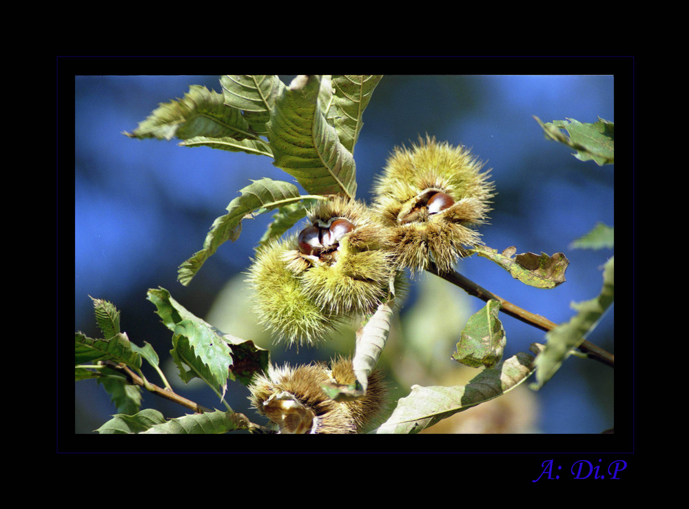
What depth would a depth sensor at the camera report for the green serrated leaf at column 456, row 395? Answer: 0.343 m
